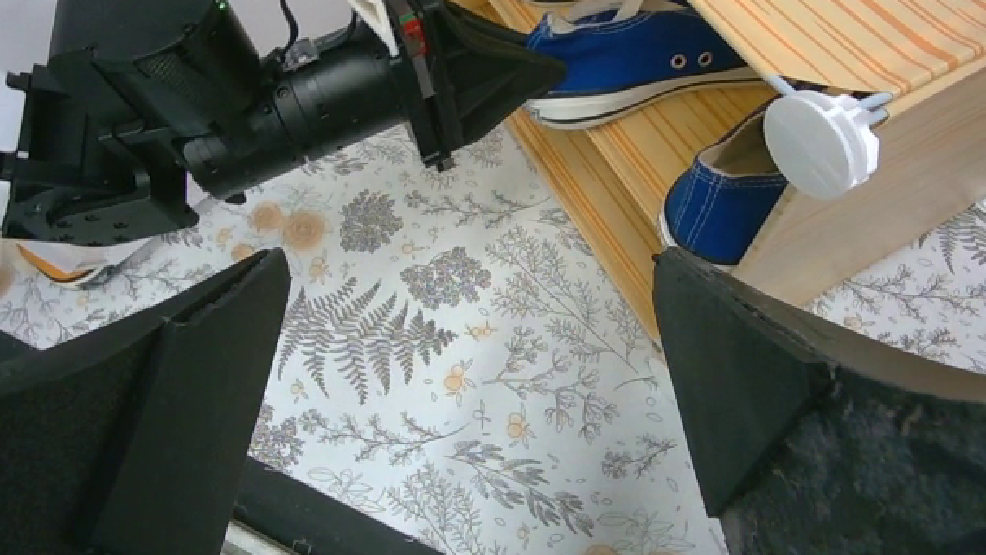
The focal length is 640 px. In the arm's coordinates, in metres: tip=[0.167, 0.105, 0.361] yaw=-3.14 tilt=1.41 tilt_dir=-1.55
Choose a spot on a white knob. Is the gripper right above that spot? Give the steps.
White knob: at (820, 140)
Where the gripper would land: (524, 464)
Offset right in the picture ≈ 0.104 m
Offset up in the picture ≈ 0.049 m
Picture right, in the arm's axes = (cos(yaw), sin(yaw)) = (cos(-3.14), sin(-3.14)) = (-1.000, -0.002)
Picture up, in the arm's axes = (-sin(yaw), cos(yaw)) = (0.002, -1.000)
Move = offset right × picture right + offset up × picture up = 0.104 × (-1.000, -0.002) + 0.049 × (0.002, -1.000) = (-0.104, -0.049) m
Goal = tip + move = (0.167, 0.105) + (-0.104, -0.049) = (0.063, 0.056) m
Distance to move = √((-0.104)² + (-0.049)²) = 0.115 m
Lined up (within 0.02 m)? 0.115 ≥ 0.02, so no
